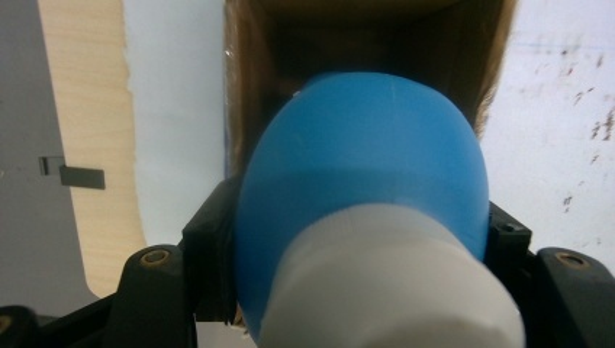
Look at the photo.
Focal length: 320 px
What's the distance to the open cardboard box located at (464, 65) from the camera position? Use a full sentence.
Looking through the camera, the open cardboard box located at (464, 65) is about 13.0 cm away.
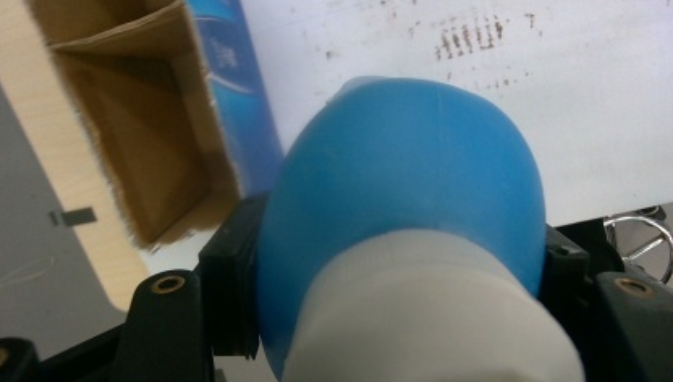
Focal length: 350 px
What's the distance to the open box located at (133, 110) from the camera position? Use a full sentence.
Looking through the camera, the open box located at (133, 110) is about 30.1 cm away.
